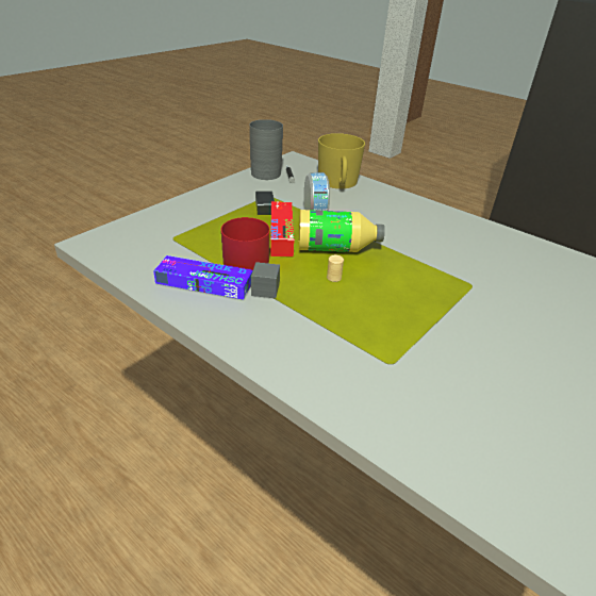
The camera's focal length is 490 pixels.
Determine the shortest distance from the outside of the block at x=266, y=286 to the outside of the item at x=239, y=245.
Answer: Approx. 2.3cm.
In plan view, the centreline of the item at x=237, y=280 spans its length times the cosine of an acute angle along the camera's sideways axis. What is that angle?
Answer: Approx. 13 degrees.
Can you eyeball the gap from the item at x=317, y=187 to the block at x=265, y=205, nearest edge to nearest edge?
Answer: Approx. 5.8cm.
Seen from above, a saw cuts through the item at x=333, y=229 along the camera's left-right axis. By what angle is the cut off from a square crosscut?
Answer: Approx. 88 degrees.
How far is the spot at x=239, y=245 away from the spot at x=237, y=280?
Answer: Approx. 5.9cm.
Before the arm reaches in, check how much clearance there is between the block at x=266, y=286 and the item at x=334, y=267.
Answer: Approx. 7.8cm.
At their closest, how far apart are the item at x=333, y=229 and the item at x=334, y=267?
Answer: Approx. 4.5cm.
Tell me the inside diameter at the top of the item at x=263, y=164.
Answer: Approx. 6.8cm.
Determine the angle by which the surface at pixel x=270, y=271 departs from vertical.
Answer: Approx. 89 degrees.
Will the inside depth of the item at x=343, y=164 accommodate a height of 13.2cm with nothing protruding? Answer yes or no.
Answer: No.
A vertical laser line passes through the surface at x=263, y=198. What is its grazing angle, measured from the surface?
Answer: Approx. 89 degrees.
